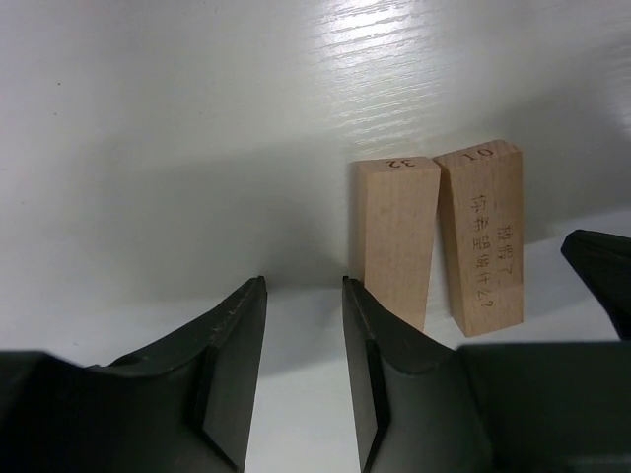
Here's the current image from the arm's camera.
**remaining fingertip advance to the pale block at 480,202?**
Still 0.4 in.

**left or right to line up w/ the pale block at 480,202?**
Pretty sure it's right.

